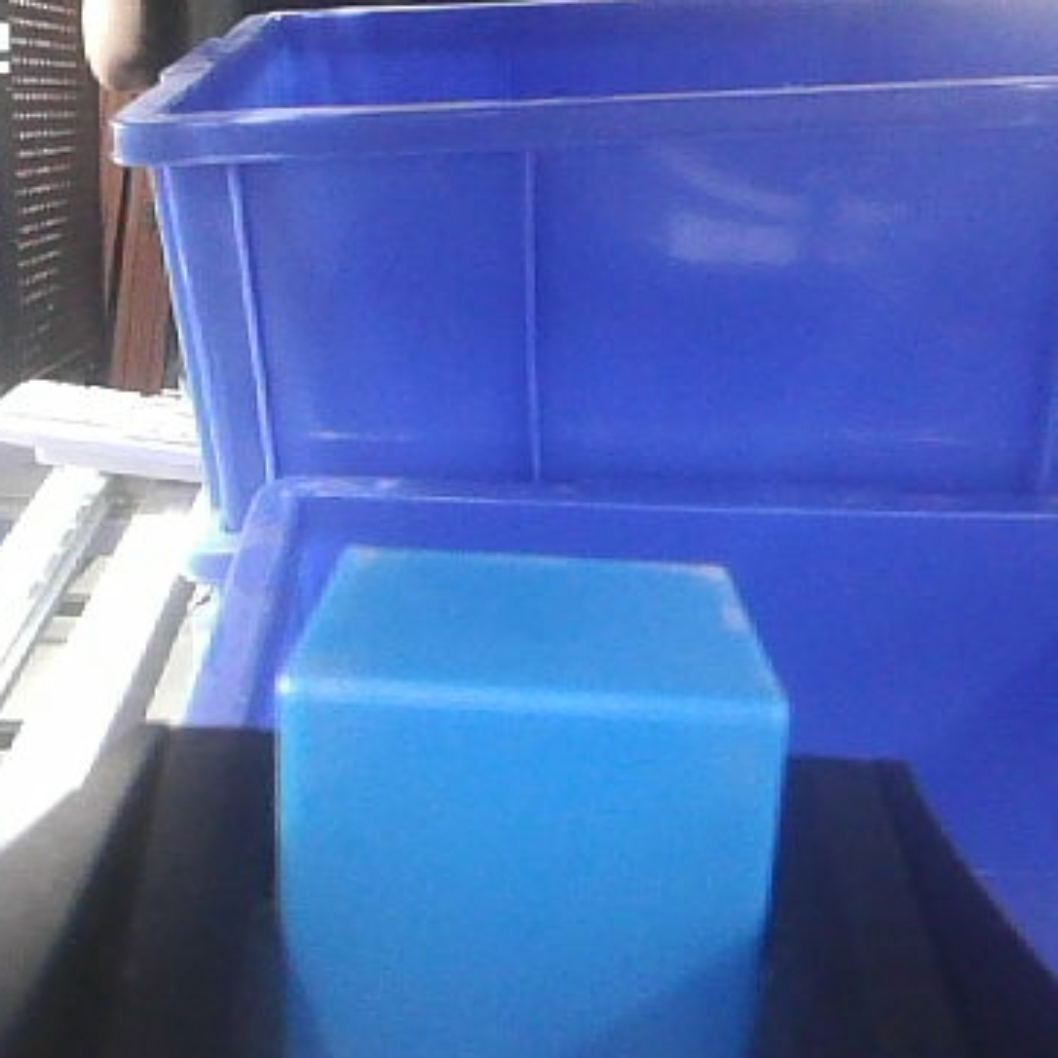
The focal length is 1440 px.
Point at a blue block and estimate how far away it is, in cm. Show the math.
Location: (536, 743)
Edge pixels: (280, 833), (771, 856)
Apparent size = √((771 − 280)² + (856 − 833)²) = 492 px
Real size ≈ 3.6 cm
Depth = focal length × real size ÷ apparent size = 1440 × 3.6 ÷ 492 = 10.5 cm
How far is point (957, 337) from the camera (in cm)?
51.5
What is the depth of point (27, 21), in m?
2.31
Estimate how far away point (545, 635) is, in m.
0.11
